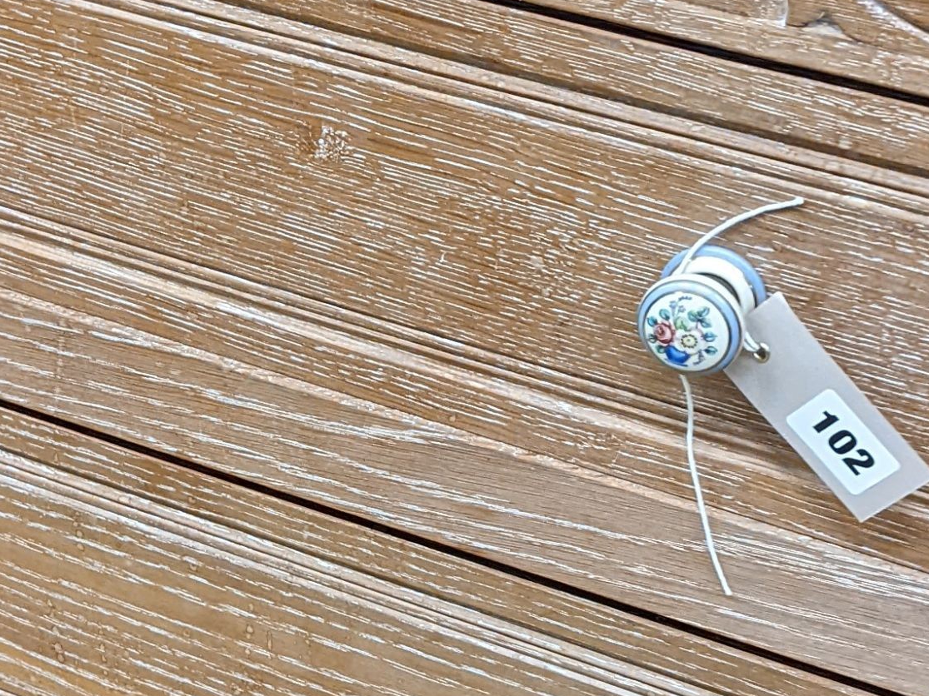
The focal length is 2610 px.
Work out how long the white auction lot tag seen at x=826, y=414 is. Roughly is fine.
7 cm
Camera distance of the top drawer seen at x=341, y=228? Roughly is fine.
86 cm
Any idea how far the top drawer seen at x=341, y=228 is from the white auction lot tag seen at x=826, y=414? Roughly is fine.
17 cm
